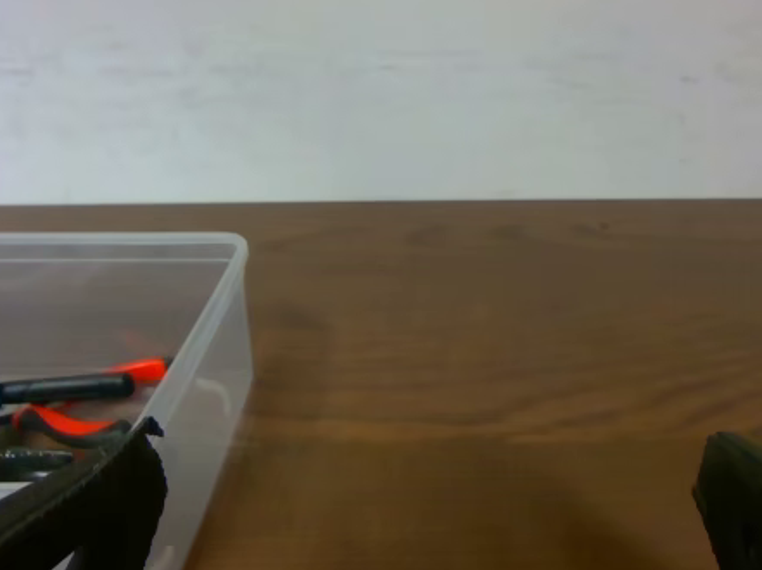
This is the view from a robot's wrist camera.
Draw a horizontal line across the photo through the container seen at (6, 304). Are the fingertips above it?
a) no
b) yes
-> a
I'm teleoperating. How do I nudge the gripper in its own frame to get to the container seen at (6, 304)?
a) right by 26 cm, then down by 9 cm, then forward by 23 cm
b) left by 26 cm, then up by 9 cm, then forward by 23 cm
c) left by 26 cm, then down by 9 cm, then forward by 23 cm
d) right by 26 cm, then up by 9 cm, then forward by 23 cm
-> c
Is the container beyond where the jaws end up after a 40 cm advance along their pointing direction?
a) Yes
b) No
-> b
